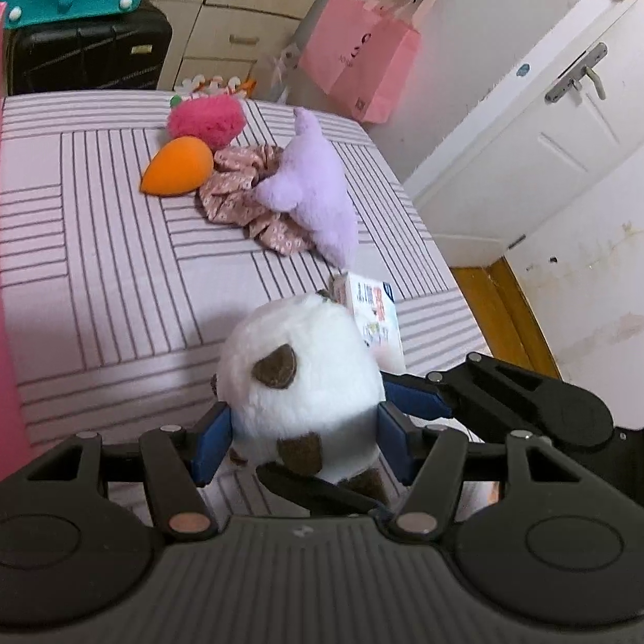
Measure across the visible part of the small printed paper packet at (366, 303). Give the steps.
True size ≈ 6.9 cm
Edges: (344, 273), (402, 351)
Apparent size = √((402 − 344)² + (351 − 273)²) = 97 px
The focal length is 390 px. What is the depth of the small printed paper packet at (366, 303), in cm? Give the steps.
Distance = focal length × true size ÷ apparent size = 390 × 6.9 ÷ 97 = 27.7 cm
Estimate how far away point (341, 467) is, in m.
0.141
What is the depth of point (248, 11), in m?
0.837
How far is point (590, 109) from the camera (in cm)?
70.9
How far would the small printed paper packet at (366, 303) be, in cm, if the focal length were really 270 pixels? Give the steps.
Distance = focal length × true size ÷ apparent size = 270 × 6.9 ÷ 97 = 19.2 cm
